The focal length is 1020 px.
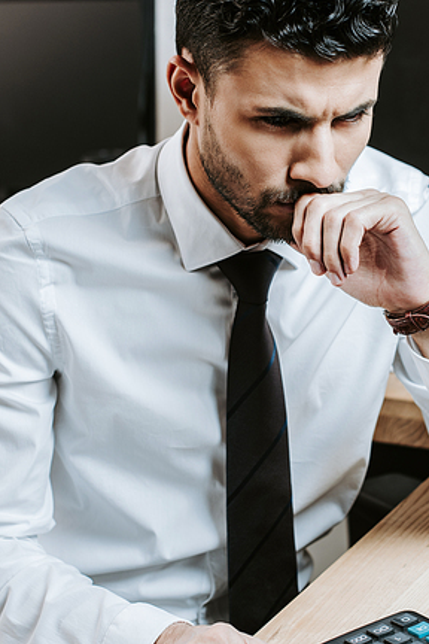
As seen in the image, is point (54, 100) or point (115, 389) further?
point (54, 100)

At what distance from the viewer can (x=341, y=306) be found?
1.16m

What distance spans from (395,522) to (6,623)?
15.3 inches

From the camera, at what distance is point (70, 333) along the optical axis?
104 centimetres

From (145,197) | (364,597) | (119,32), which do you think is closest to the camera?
(364,597)

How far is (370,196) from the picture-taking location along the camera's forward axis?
100 centimetres

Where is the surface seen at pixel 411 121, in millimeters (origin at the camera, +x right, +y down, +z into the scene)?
(346, -352, 1777)

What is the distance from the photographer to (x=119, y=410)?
1.07 m

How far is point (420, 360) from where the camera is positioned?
1.01 m

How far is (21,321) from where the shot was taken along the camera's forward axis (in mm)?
1021

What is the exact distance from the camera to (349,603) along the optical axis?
2.94 ft

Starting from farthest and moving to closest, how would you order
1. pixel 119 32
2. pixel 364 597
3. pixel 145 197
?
1. pixel 119 32
2. pixel 145 197
3. pixel 364 597

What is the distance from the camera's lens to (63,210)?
1.07m

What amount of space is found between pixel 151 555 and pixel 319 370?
27 centimetres

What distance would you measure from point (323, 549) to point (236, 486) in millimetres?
1116

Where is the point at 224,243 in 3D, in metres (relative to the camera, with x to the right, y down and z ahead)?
(0.01, -0.08, 1.06)

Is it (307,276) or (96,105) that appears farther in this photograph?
(96,105)

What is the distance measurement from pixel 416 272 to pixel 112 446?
1.19 feet

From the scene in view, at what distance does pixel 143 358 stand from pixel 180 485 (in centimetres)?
14

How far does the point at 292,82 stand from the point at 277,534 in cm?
46

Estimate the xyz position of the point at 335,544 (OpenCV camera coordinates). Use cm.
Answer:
(25, 46, 212)

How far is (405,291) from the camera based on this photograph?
101cm

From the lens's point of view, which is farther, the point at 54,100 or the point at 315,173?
the point at 54,100
